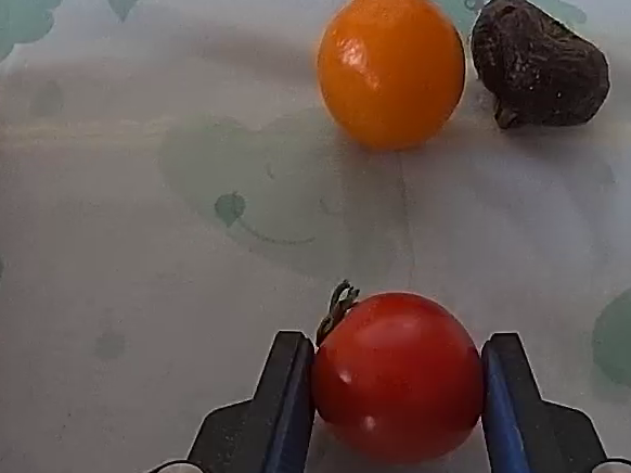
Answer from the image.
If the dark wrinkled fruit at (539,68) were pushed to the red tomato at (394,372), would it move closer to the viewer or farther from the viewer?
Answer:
closer
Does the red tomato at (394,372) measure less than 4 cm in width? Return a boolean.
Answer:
true
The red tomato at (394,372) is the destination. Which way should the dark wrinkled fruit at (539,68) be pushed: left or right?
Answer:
left
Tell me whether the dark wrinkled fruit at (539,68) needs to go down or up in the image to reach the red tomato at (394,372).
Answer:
down
